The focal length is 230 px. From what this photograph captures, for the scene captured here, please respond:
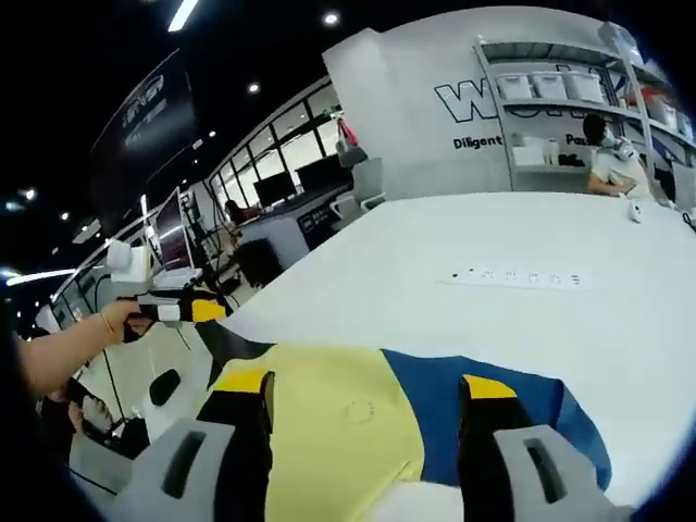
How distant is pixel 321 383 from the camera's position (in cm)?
26.9

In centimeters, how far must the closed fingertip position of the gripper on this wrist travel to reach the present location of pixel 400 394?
13.0

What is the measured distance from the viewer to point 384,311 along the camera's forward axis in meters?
0.37

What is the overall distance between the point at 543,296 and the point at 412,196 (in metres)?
0.89

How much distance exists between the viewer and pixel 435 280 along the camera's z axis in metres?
0.40

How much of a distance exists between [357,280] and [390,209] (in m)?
0.53

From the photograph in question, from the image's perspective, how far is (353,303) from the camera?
0.41 m

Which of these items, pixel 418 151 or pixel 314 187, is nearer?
pixel 418 151

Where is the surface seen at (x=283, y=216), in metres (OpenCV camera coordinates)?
(-0.760, -0.532, 2.092)

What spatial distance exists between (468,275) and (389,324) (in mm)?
170

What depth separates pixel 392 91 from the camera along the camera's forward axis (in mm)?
1883

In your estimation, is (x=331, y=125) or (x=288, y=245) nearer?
(x=288, y=245)

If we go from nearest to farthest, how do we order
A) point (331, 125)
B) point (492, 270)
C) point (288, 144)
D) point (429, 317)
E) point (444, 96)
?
1. point (429, 317)
2. point (492, 270)
3. point (444, 96)
4. point (331, 125)
5. point (288, 144)

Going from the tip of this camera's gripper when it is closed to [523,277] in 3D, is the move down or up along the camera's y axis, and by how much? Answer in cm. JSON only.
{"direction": "up", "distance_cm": 4.5}

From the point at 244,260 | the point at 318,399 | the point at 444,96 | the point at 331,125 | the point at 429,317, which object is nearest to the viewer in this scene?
the point at 318,399

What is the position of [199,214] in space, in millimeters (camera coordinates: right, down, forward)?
(-2218, -781, 2496)

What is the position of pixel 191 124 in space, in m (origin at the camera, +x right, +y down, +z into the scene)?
(-3.004, -2.609, 2.568)

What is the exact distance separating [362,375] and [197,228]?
327.1 cm

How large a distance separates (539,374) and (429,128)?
2.55 m

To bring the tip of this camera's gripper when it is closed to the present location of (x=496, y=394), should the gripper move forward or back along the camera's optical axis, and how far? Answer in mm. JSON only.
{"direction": "back", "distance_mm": 52}

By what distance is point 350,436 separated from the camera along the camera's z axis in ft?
0.63

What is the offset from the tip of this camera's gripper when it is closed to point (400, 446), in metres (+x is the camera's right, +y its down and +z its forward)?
(0.026, 0.110, 0.041)

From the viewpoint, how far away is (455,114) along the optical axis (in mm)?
1852

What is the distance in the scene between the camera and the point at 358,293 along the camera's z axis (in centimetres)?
44.4

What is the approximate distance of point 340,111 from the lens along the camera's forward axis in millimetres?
2852

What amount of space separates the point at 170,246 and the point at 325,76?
3.50m
